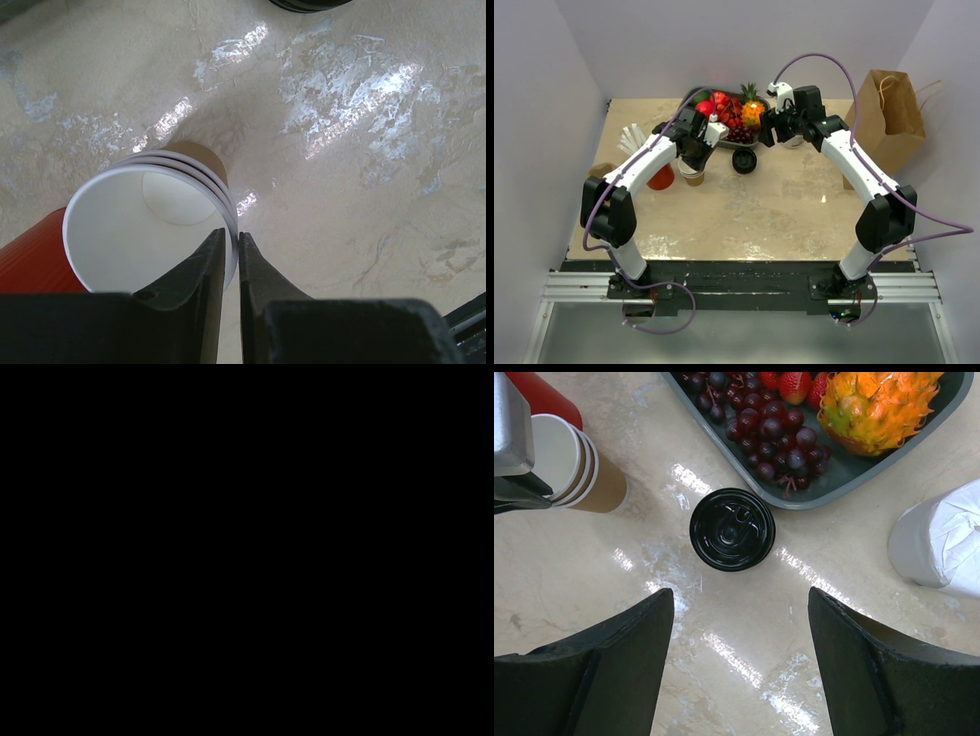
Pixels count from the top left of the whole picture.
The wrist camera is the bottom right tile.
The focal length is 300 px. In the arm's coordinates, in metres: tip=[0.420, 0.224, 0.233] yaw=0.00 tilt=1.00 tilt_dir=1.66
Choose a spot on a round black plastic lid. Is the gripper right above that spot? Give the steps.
Round black plastic lid: pixel (732, 529)
Spot straight below the gripper: (766, 593)
Gap right in the picture ≈ -0.036 m
Gap up in the picture ≈ 0.073 m
Picture right, in the arm's axes = (cos(yaw), sin(yaw)) = (cos(0.00), sin(0.00)) = (1.000, 0.000)
Picture up, in the arm's axes = (-sin(yaw), cos(yaw)) = (0.000, 1.000)
Move = gap right · picture right + gap up · picture up = -0.036 · (1.000, 0.000) + 0.073 · (0.000, 1.000) = (-0.036, 0.073) m
Target = tip + move = (0.420, 0.224) + (-0.036, 0.073) = (0.384, 0.297) m
Distance to move = √((-0.036)² + 0.073²) = 0.081 m
Lined up (within 0.02 m)? 0.081 ≥ 0.02, so no
